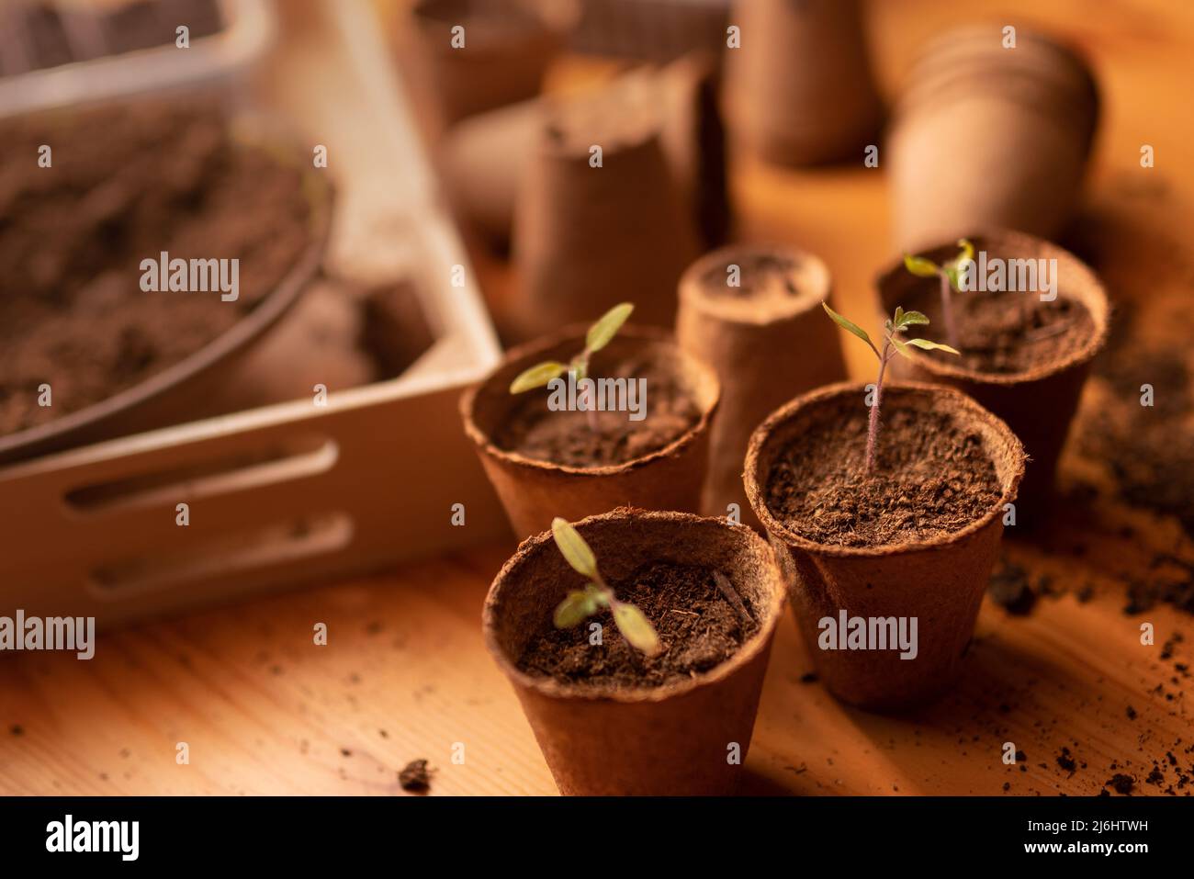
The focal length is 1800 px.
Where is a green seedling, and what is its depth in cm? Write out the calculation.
Location: (884, 357)
Edge pixels: (866, 470), (896, 307)
Size in the image = √((896 − 866)² + (470 − 307)²) = 166 px
True size ≈ 4.3 cm
Distance = focal length × true size ÷ size in the image = 1800 × 4.3 ÷ 166 = 46.6 cm
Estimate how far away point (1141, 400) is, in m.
0.583
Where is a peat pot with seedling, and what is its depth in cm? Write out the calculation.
Location: (884, 521)
Edge pixels: (888, 707), (895, 309)
Size in the image = √((895 − 888)² + (707 − 309)²) = 398 px
True size ≈ 10.3 cm
Distance = focal length × true size ÷ size in the image = 1800 × 10.3 ÷ 398 = 46.6 cm
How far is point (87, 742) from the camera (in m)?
0.514
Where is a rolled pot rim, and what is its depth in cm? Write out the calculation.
Location: (636, 693)
Edge pixels: (486, 640), (784, 595)
Size in the image = √((784 − 486)² + (640 − 595)²) = 301 px
True size ≈ 7.1 cm
Distance = focal length × true size ÷ size in the image = 1800 × 7.1 ÷ 301 = 42.5 cm
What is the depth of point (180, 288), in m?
0.617
